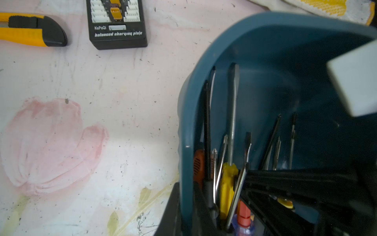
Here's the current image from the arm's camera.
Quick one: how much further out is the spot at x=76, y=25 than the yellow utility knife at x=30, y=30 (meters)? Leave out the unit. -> 0.025
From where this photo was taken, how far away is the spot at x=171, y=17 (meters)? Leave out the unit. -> 0.202
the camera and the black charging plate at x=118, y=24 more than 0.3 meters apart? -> no
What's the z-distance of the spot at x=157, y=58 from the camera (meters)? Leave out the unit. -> 0.192
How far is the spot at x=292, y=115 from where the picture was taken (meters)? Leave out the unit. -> 0.158
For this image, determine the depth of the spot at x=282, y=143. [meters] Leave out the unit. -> 0.161
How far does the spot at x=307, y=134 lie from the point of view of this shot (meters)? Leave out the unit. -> 0.150
